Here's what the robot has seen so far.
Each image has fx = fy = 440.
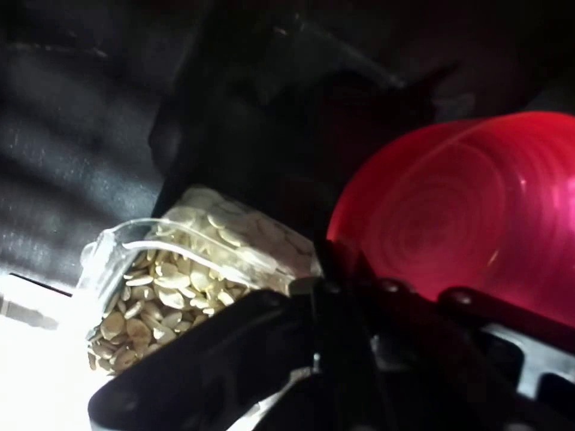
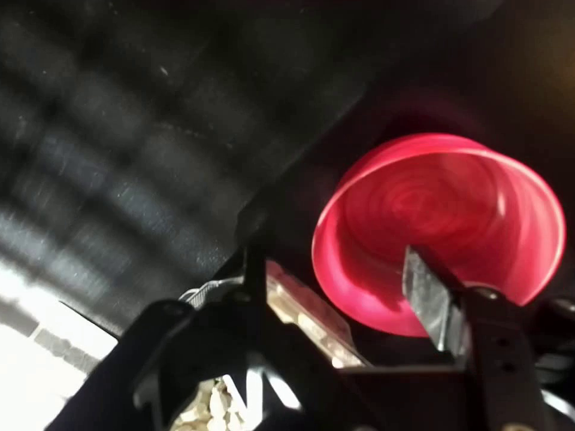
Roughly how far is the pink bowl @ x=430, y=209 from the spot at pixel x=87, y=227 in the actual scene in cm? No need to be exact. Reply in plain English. Around 22 cm, point to point.
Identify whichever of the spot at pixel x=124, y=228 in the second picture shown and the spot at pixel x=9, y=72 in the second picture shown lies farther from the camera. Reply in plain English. The spot at pixel x=124, y=228 in the second picture shown is the farther one.
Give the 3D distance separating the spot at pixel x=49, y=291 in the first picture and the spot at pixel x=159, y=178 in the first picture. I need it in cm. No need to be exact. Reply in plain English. I'd say 14 cm.
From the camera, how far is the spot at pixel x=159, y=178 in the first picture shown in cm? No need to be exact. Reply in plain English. 24 cm.
